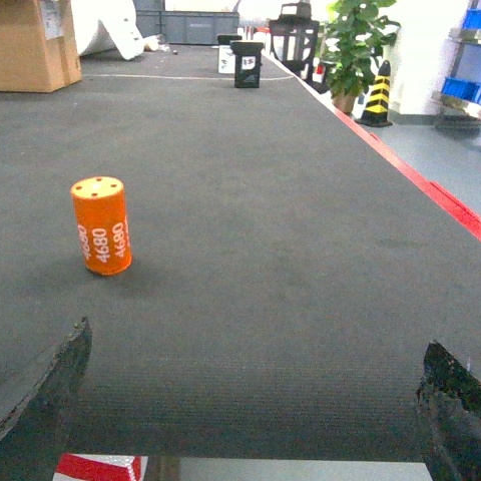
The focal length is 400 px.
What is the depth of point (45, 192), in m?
0.533
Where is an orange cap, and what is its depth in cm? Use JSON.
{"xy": [102, 225], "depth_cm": 34.3}
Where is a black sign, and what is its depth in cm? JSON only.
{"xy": [247, 65], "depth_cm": 122.2}
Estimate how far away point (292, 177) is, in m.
0.605
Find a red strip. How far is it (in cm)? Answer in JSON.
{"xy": [438, 195], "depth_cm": 56.4}
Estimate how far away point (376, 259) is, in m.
0.407
